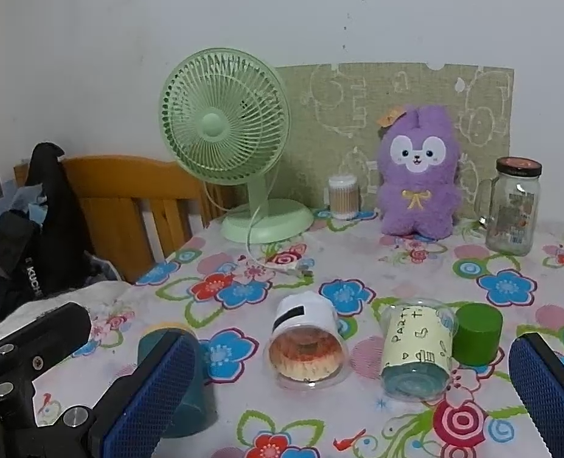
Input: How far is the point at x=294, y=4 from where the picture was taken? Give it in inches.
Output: 24.3
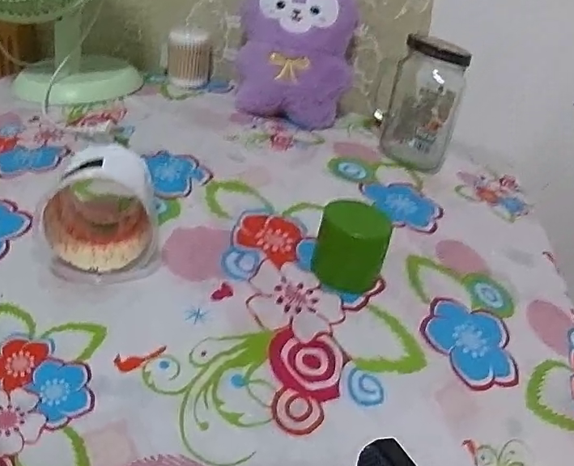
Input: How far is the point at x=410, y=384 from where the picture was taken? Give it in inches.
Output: 11.3
